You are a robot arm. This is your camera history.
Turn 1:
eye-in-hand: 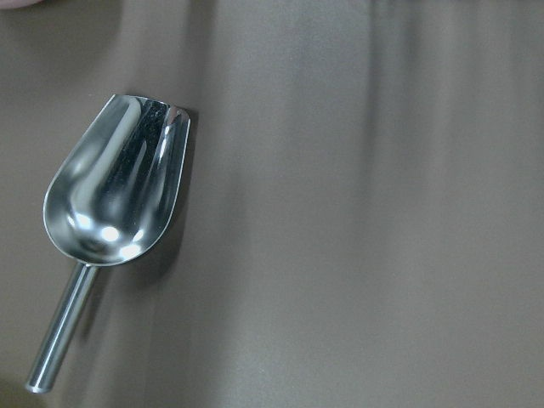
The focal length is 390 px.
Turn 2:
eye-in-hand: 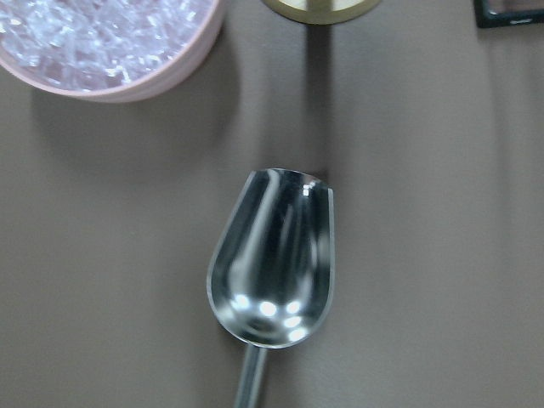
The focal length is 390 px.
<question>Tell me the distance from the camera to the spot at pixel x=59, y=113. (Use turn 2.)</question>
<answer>From where the picture was taken, the spot at pixel x=59, y=113 is about 37.3cm away.</answer>
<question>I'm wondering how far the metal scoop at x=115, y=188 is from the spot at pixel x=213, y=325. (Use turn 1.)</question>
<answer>Going straight from the spot at pixel x=213, y=325 to the metal scoop at x=115, y=188 covers 13.9cm.</answer>
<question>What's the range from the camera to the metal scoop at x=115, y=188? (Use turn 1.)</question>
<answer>The distance between the lens and the metal scoop at x=115, y=188 is 30.7cm.</answer>
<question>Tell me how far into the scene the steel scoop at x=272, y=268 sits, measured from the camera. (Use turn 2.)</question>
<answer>The camera's distance to the steel scoop at x=272, y=268 comes out to 31.5cm.</answer>
